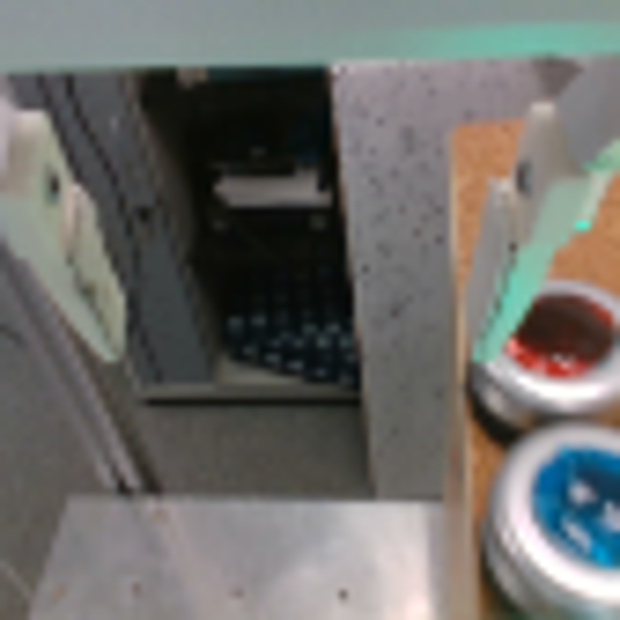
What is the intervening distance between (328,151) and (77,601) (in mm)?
1255

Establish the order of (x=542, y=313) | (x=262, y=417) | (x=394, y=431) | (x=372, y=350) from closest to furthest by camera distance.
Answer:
1. (x=542, y=313)
2. (x=372, y=350)
3. (x=394, y=431)
4. (x=262, y=417)

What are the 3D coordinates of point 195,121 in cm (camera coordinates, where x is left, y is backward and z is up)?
(29.5, -188.6, 46.0)

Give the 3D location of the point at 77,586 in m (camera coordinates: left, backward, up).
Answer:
(0.239, -0.780, -0.275)

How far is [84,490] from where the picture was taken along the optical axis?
1.882 metres

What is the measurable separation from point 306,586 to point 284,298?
4.609 ft

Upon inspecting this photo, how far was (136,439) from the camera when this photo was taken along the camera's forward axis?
32.27 inches

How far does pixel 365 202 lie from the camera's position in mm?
1260

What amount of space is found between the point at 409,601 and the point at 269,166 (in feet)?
4.073

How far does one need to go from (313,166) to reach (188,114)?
0.324 m

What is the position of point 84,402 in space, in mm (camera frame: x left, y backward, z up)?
(217, -727, -85)

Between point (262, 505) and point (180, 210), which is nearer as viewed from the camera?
point (262, 505)

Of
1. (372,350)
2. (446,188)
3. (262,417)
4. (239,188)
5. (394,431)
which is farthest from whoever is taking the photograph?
(262,417)

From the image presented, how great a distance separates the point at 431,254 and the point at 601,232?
93.2cm

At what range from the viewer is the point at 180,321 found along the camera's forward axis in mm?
1872

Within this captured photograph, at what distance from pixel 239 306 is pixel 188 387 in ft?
0.854

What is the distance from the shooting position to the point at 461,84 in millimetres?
1124

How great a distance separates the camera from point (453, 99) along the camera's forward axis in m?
1.138

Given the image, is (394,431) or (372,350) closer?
(372,350)

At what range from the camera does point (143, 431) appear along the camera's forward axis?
2.052 m

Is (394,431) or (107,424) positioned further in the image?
(394,431)

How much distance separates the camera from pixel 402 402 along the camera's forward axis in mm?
1592

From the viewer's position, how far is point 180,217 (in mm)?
1770
